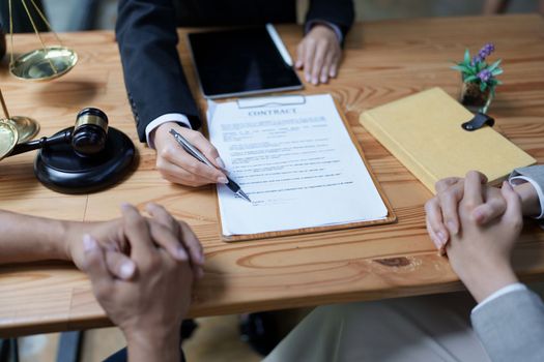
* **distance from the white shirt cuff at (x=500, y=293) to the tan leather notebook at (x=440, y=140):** 257 millimeters.
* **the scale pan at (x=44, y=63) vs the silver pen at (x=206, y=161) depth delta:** 152 millimeters.
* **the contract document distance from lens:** 1003 millimeters.
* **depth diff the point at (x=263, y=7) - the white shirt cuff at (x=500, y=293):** 603 millimeters.
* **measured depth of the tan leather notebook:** 1036 millimeters.
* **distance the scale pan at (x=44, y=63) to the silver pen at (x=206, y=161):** 339 millimeters.
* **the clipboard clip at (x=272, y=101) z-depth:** 1120 millimeters.
